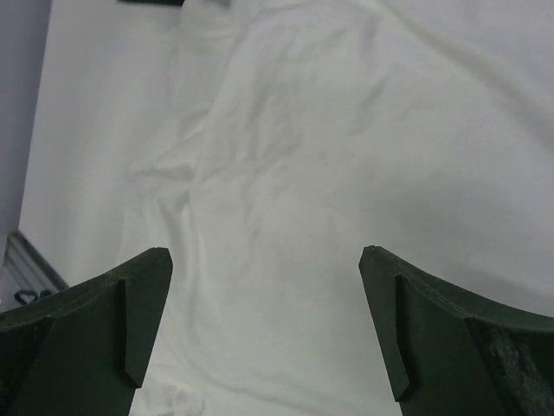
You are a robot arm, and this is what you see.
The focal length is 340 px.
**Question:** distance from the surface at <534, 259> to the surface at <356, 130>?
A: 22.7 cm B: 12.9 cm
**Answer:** B

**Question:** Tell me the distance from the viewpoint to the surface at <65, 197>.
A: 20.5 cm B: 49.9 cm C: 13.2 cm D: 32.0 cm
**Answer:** B

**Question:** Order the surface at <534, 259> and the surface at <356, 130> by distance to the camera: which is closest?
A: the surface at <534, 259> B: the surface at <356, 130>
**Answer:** A

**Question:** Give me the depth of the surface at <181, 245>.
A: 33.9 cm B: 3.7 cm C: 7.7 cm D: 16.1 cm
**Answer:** A

